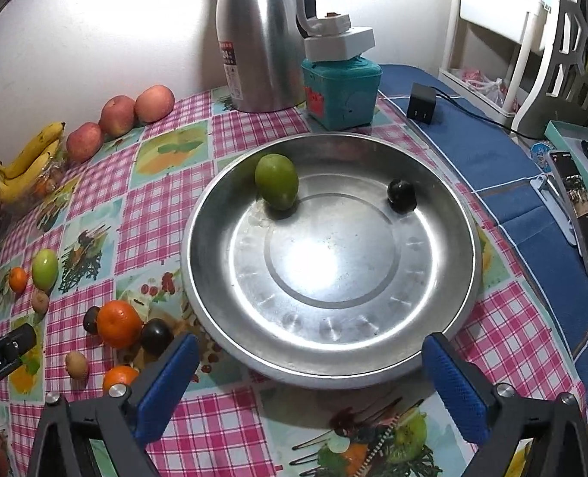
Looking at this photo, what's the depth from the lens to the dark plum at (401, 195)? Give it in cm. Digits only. 22.5
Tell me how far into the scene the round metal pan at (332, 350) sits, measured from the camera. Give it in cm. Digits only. 16.7
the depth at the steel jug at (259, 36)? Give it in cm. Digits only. 26.7
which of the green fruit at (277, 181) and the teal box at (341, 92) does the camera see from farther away teal box
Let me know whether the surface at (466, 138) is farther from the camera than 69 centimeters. no
